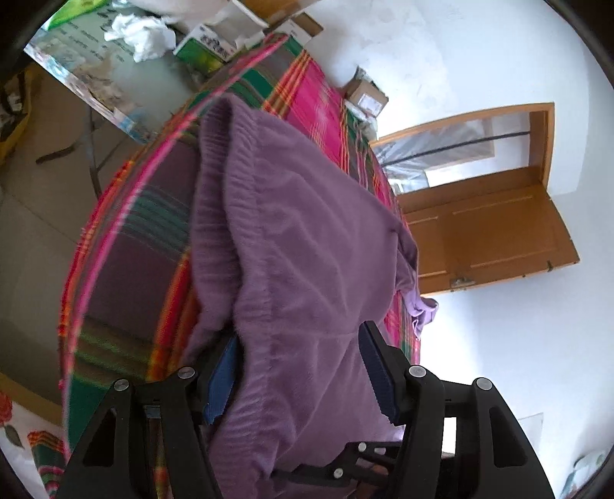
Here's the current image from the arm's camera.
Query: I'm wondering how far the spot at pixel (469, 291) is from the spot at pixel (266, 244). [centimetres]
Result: Close to 193 centimeters.
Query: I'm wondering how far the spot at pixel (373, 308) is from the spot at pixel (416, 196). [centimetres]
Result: Close to 212 centimeters.
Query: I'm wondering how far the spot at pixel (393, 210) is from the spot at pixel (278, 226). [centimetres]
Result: Close to 52 centimeters.
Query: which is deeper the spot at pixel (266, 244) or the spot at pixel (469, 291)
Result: The spot at pixel (469, 291) is further away.
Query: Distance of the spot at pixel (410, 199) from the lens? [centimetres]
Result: 204 centimeters from the camera.
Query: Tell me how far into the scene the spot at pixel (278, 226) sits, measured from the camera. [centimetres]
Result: Somewhere near 15 centimeters.
